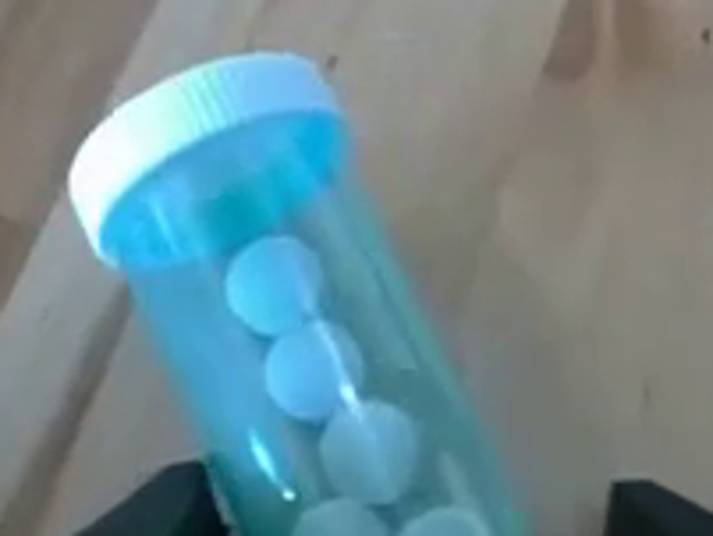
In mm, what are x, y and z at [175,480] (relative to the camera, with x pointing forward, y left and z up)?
(99, 16, -19)

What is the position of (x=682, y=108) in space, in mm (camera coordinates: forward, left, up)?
(120, -33, 16)

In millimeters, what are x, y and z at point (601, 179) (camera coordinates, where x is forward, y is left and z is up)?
(116, -24, 9)

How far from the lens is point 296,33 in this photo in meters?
0.121

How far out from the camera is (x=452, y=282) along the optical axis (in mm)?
111

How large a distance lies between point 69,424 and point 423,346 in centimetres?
3.4

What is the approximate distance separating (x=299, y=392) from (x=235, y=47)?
4.5cm

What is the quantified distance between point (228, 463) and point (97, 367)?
0.020 metres

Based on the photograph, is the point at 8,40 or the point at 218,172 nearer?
the point at 218,172

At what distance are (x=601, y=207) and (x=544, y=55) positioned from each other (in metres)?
0.018

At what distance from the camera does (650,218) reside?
0.115 metres

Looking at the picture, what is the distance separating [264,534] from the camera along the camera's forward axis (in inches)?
3.54

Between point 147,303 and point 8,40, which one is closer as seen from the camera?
point 147,303

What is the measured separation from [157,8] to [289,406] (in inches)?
2.05

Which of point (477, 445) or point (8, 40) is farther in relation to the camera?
point (8, 40)

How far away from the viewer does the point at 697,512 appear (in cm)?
9.7

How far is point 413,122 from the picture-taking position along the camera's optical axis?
0.118 m

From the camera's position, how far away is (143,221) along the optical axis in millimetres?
91

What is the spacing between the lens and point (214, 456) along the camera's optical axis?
3.71 inches

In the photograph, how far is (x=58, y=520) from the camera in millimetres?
99

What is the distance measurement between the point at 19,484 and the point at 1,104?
39 millimetres
